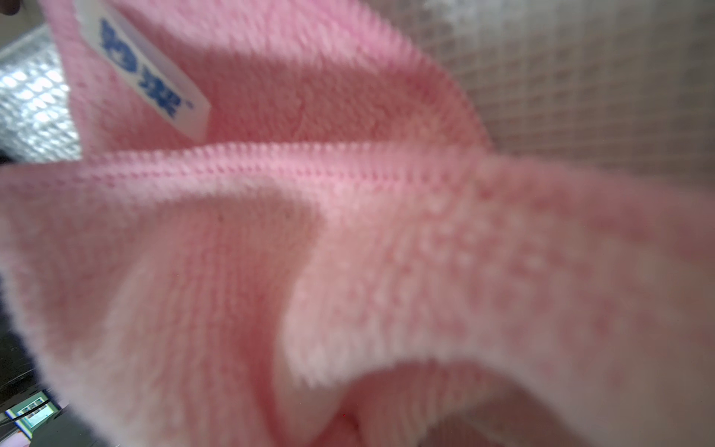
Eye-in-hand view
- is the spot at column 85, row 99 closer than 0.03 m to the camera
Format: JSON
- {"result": false}
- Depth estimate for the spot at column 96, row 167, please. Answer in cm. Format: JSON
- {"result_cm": 6.2}
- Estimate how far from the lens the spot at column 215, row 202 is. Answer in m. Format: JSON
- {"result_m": 0.064}
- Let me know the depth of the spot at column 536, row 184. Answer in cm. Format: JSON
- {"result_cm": 6.6}
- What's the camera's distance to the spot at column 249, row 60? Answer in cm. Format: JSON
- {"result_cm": 6.8}
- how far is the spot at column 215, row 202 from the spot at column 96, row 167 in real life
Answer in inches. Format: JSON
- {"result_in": 1.2}
